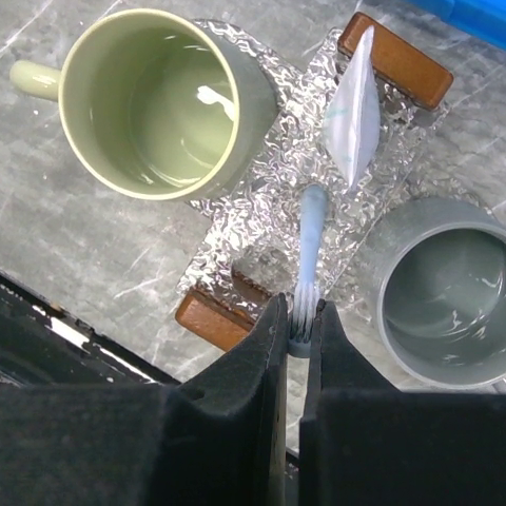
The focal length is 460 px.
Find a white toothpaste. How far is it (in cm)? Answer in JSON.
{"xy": [354, 111], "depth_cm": 14.6}
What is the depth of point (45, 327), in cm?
34.5
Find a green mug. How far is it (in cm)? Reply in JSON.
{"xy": [152, 100], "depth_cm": 29.4}
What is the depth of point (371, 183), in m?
0.250
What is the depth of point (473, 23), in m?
0.259
